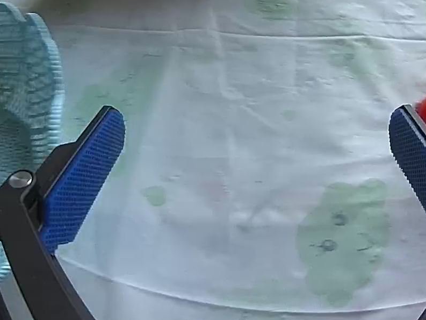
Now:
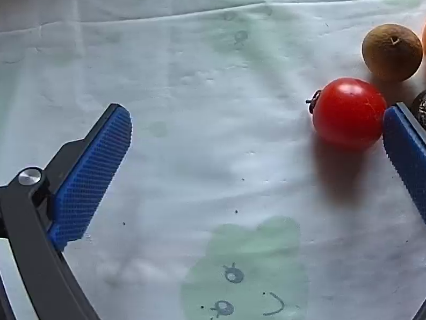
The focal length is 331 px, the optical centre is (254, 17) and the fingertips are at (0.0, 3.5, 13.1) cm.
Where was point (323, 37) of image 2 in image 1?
[404, 64]
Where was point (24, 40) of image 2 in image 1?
[166, 39]
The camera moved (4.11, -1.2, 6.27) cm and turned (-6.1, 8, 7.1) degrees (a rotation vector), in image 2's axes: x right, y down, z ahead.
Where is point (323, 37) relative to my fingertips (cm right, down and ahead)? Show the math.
Match in image 1: (404, 64)
Lens distortion: too large to triangulate
Depth ≈ 15.9 cm
Right of the camera = (x − centre x) × depth ÷ focal length = (323 − 254) × 15.9 ÷ 331 = 3.3 cm
Down from the camera = (y − centre y) × depth ÷ focal length = (37 − 17) × 15.9 ÷ 331 = 1.0 cm
Offset = (right, down, depth) − fingertips = (3.3, 1.0, 15.9) − (0.0, 3.5, 13.1) = (3.3, -2.5, 2.8) cm
If I closed now, would that point be between the fingertips? no
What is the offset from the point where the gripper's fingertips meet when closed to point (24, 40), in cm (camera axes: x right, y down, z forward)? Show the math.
Match in image 1: (166, 39)
Lens distortion: too large to triangulate
Depth ≈ 16.4 cm
Right of the camera ≈ -13.8 cm
Down from the camera ≈ 1.4 cm
Offset = (right, down, depth) − fingertips = (-13.8, 1.4, 16.4) − (0.0, 3.5, 13.1) = (-13.8, -2.1, 3.3) cm
If I closed now, would that point be between the fingertips? no
